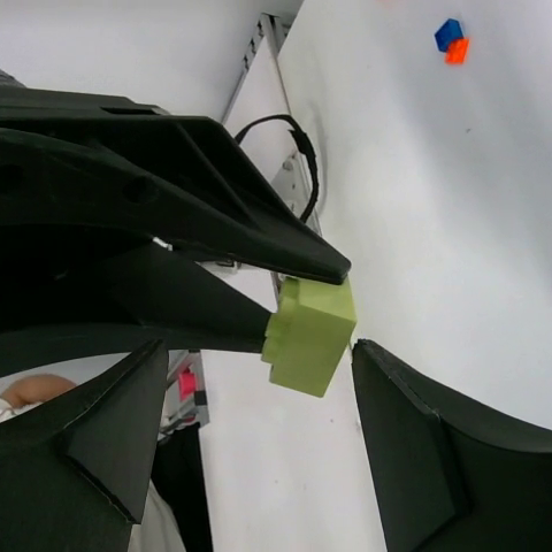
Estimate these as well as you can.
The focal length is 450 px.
A gripper starting at the camera moves straight at a fixed speed. Which of the lime green lego at 309,330 or the small blue lego at 450,31 takes less time to reach?
the lime green lego
If you subtract the horizontal image position of the lime green lego at 309,330 from that of the small blue lego at 450,31, measured from the left edge, is the result positive?
yes
